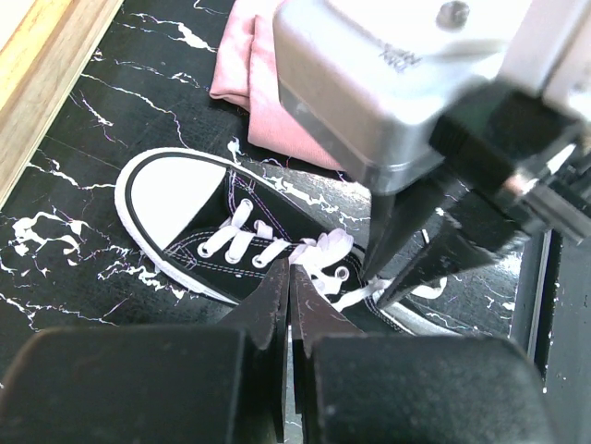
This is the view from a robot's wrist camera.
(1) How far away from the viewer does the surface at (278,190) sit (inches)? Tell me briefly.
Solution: Looks like 11.3 inches.
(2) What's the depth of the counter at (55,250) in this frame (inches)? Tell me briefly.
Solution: Close to 9.2 inches.
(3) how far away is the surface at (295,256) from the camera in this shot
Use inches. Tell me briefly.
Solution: About 8.5 inches from the camera.
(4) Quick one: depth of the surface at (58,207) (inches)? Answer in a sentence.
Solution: The camera is 9.4 inches from the surface at (58,207).
